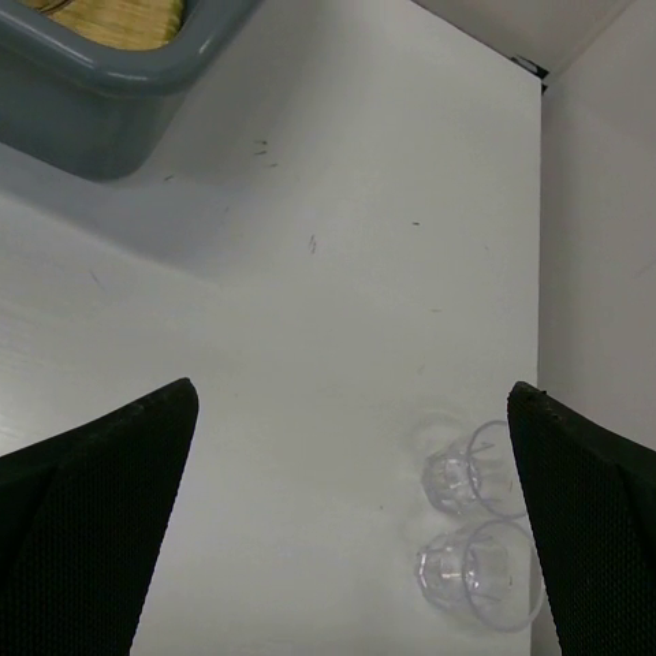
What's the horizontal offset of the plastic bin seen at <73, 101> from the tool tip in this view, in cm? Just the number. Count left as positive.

15.3

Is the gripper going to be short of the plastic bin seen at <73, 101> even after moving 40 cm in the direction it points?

No

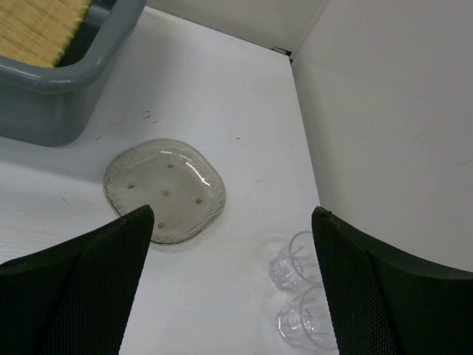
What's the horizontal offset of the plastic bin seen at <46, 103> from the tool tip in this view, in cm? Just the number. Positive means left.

18.4

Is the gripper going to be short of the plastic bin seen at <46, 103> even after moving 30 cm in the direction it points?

No

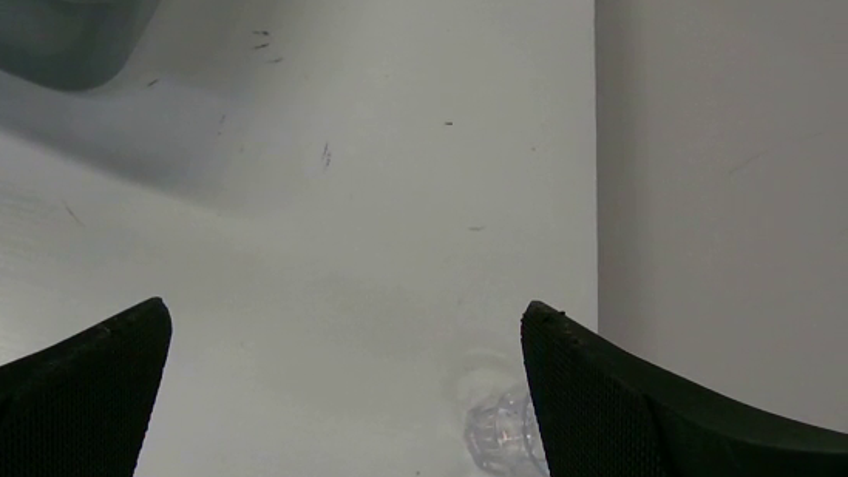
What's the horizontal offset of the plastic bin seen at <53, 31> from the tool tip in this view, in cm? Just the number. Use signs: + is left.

14.1

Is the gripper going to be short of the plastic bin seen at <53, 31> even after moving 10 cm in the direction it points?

Yes

